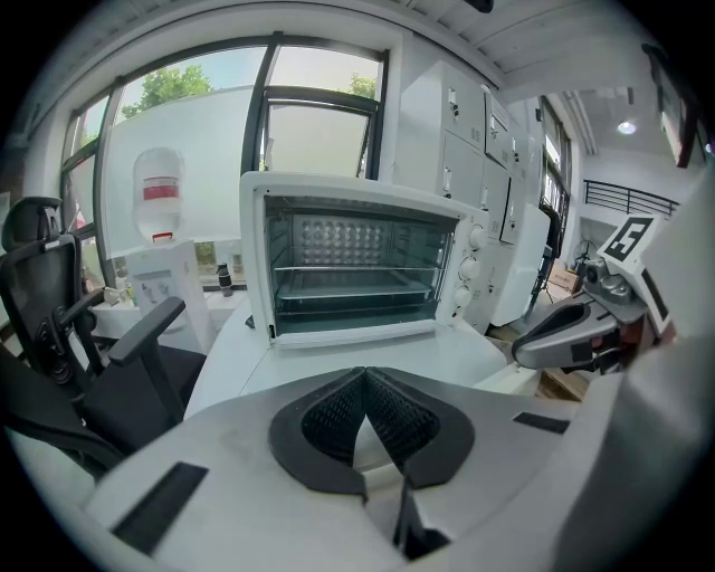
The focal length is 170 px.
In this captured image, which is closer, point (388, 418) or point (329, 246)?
point (388, 418)

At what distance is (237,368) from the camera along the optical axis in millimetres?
221

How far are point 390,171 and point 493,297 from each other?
45.50 inches

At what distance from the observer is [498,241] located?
88.2cm

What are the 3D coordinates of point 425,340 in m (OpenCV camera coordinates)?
(0.137, 0.118, 0.340)

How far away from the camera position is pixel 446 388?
0.064 m

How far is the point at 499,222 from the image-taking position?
828 mm

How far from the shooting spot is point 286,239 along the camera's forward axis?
0.350 meters

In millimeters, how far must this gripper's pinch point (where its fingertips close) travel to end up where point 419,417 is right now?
56

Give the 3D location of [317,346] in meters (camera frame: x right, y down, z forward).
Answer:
(-0.080, 0.114, 0.297)

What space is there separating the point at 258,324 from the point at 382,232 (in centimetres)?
40.2

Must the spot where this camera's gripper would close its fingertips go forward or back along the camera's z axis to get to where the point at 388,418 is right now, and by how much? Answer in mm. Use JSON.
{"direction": "back", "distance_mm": 37}

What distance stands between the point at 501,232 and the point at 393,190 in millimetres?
1078

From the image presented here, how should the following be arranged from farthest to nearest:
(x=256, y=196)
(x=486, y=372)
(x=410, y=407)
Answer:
(x=486, y=372) > (x=256, y=196) > (x=410, y=407)

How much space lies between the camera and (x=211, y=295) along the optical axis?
1.045m

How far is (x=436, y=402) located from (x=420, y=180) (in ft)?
2.957

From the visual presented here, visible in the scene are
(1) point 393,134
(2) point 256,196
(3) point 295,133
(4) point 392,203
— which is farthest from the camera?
(3) point 295,133

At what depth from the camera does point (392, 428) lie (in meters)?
0.070

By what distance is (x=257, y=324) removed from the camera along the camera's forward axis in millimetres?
226

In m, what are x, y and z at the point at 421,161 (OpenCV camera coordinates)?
(0.292, -0.602, 0.685)

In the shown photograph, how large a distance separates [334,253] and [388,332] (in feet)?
0.908

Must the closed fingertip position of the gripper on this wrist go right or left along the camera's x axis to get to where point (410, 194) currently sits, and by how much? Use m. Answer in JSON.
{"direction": "right", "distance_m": 0.062}

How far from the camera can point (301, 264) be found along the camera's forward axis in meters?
0.456

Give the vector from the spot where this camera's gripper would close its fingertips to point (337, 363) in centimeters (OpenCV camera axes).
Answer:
(-4.7, 7.9, 15.8)

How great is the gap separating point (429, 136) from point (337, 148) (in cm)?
81.4

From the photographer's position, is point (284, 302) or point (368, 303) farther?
point (368, 303)

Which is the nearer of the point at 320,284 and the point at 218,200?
the point at 320,284
